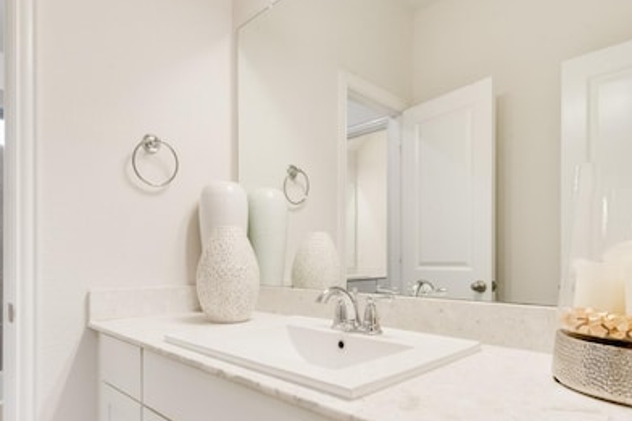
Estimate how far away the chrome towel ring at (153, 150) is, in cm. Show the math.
Edges: (154, 134), (154, 191)
Real size ≈ 19.6 cm
Size in pixels = 191 - 134 = 57 px
Focal length ≈ 410 px
Distance from the camera = focal length · real size / size in pixels = 410 · 19.6 / 57 = 141.0 cm
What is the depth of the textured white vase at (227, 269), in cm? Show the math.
Edges: (227, 226), (227, 323)
Real size ≈ 30.4 cm
Size in pixels = 323 - 226 = 97 px
Distance from the camera = focal length · real size / size in pixels = 410 · 30.4 / 97 = 128.5 cm
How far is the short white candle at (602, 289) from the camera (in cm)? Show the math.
Edges: (598, 261), (598, 311)
Real size ≈ 7.7 cm
Size in pixels = 311 - 261 = 50 px
Distance from the camera = focal length · real size / size in pixels = 410 · 7.7 / 50 = 63.1 cm
